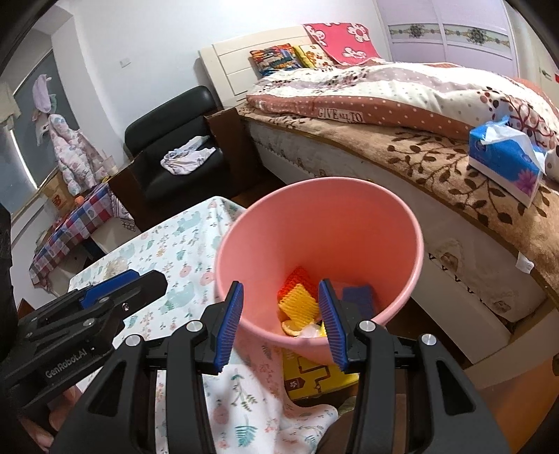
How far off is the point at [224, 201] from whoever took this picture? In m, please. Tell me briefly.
From the lens, the point at [224, 201] is about 0.421 m away.
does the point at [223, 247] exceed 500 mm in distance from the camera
no
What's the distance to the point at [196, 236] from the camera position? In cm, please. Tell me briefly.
Relative to the camera, the point at [196, 236] sits at a depth of 34.1 cm.
